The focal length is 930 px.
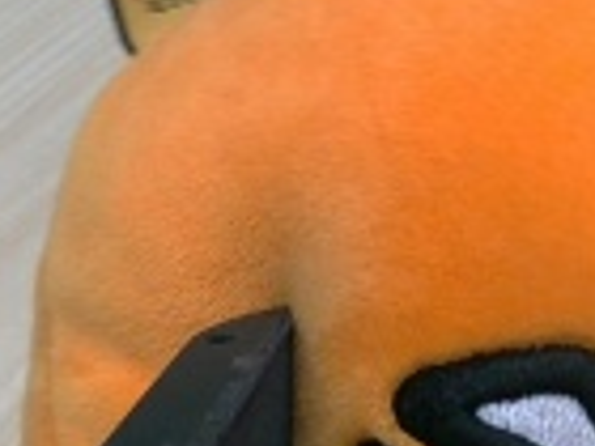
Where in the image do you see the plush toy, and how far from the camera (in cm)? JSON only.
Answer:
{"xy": [520, 167], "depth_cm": 8.2}

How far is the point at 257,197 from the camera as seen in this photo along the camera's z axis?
0.092m

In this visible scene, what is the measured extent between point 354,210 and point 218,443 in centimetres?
2.6

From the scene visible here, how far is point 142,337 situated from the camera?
3.76 inches

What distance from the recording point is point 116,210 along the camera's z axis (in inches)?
3.90

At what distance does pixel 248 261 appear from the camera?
0.092 metres

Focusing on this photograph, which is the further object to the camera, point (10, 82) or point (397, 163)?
point (10, 82)

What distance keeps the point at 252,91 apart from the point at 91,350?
0.031 metres

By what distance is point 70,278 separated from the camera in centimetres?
10.1

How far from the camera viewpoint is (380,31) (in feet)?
0.303

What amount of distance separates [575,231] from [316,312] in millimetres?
25

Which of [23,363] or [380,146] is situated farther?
[23,363]

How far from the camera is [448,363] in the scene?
7.9 centimetres

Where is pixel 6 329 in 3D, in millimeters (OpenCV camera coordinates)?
(-62, 24, 215)

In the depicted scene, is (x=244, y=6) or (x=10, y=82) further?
(x=10, y=82)

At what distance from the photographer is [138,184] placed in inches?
3.88

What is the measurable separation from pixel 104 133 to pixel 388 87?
34mm

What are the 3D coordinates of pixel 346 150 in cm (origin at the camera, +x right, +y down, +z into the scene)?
(0.5, -0.7, 8.8)
